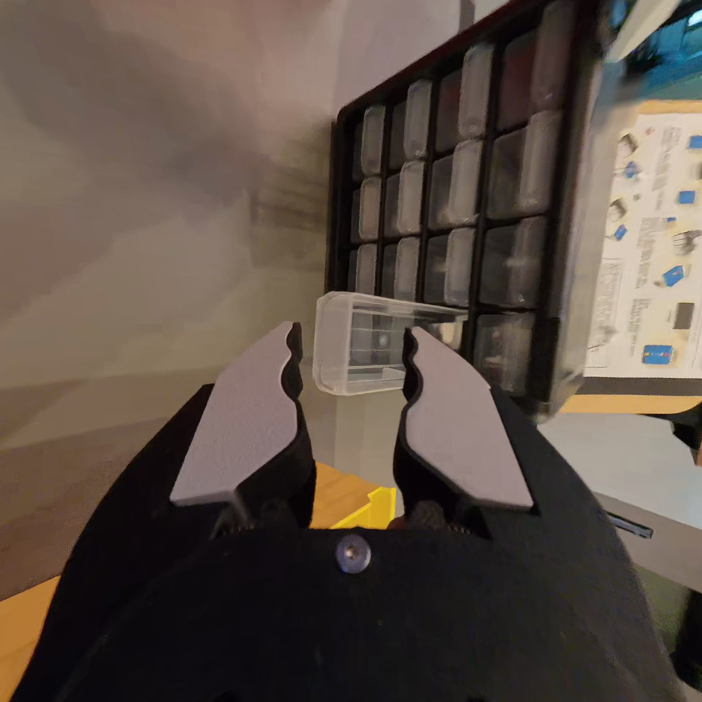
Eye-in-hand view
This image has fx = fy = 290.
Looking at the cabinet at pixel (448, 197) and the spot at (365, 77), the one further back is the spot at (365, 77).
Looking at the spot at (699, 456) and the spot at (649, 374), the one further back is the spot at (699, 456).
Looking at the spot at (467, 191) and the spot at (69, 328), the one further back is the spot at (467, 191).
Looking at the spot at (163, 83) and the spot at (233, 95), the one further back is the spot at (233, 95).
